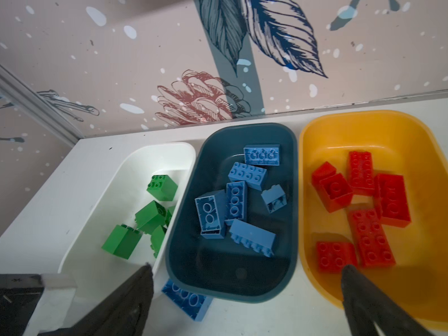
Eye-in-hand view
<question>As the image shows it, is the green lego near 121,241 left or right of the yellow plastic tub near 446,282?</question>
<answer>left</answer>
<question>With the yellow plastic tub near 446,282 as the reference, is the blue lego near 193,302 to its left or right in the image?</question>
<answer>left</answer>
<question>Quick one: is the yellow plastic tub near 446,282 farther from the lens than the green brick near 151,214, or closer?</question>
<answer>closer</answer>
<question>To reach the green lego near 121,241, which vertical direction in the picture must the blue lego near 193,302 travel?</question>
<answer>up</answer>
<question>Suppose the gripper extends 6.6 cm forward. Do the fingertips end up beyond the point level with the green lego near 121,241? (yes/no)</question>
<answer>no</answer>
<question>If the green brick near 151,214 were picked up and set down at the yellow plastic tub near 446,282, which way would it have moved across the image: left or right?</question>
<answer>right</answer>
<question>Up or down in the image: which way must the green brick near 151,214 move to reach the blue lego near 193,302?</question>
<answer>down</answer>
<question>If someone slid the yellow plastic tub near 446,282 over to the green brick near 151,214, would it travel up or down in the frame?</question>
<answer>up</answer>
